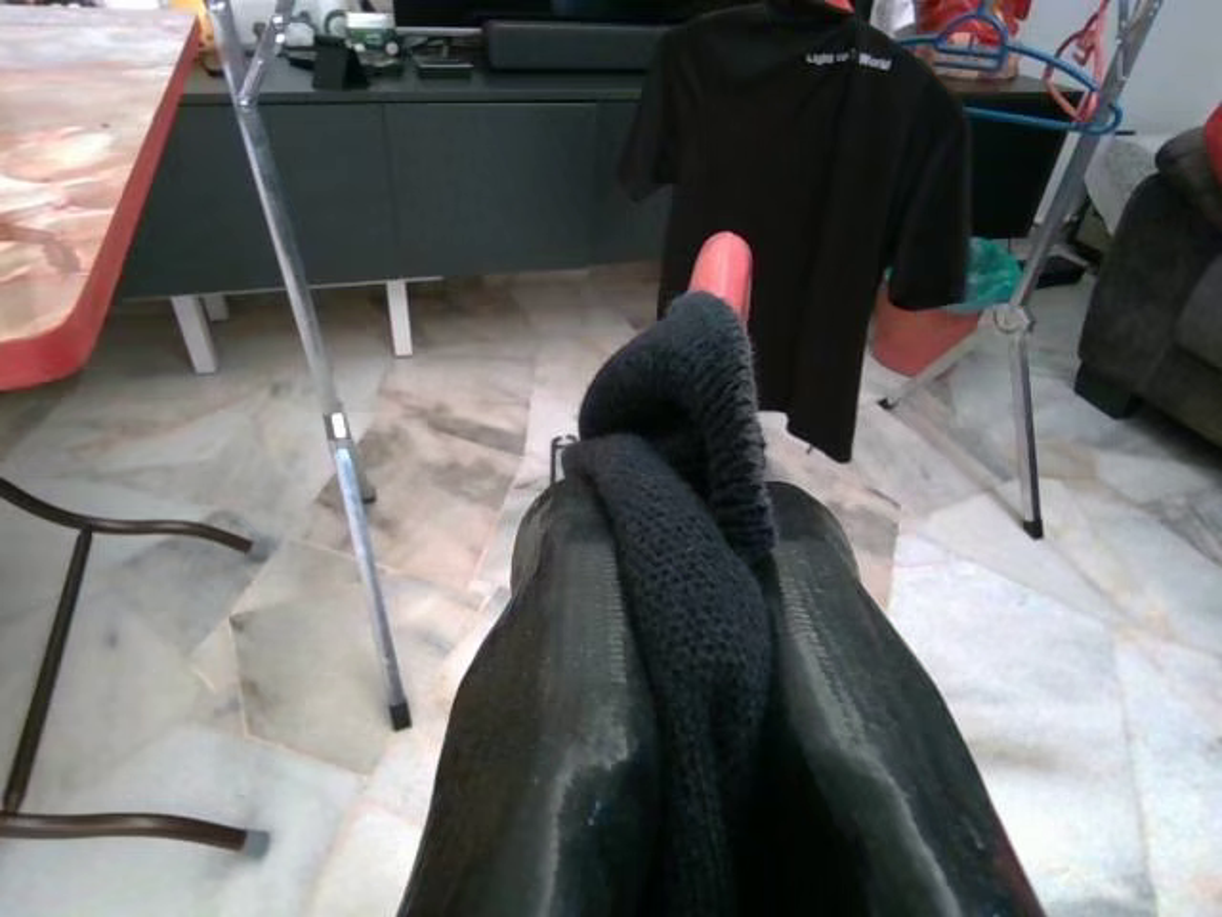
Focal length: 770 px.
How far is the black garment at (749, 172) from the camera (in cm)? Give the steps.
Real size ≈ 46.0 cm
Edge pixels: (643, 98), (939, 304)
Size in the image = √((939 − 643)² + (304 − 98)²) = 361 px
Distance from the camera = focal length × real size / size in the image = 770 × 46.0 / 361 = 98.1 cm
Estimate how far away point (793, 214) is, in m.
0.99
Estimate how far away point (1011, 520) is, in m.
1.33
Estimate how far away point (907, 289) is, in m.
0.98
